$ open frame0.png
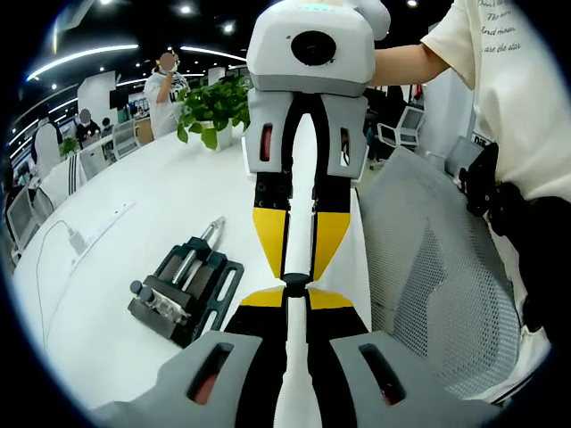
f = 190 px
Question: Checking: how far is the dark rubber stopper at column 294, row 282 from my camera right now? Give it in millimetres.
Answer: I'd say 115 millimeters.

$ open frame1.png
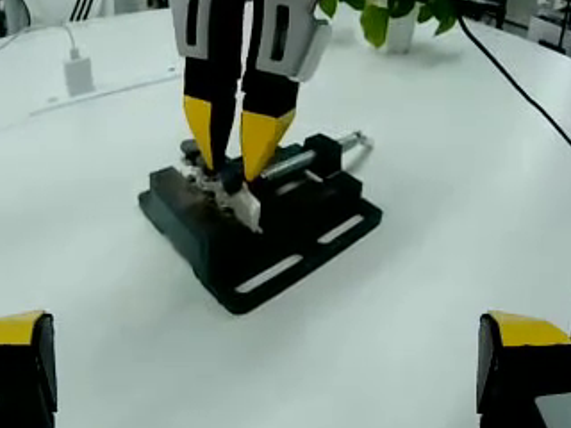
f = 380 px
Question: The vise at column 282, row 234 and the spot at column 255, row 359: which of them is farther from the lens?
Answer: I'd go with the vise at column 282, row 234.

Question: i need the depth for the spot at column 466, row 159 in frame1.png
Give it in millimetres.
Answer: 400 millimeters, roughly.

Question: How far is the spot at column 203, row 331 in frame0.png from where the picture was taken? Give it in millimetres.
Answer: 174 millimeters or so.

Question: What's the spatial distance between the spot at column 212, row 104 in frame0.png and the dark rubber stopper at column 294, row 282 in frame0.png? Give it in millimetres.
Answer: Roughly 690 millimeters in a straight line.

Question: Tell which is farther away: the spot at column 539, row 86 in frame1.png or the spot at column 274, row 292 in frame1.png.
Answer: The spot at column 539, row 86 in frame1.png is the more distant one.

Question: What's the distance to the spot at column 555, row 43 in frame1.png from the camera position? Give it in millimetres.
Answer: The depth is 3314 millimeters.

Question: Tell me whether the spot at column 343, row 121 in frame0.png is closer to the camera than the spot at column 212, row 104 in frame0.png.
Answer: Yes

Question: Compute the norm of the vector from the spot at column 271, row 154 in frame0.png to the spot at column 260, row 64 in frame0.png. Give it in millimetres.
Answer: Just about 58 millimeters.

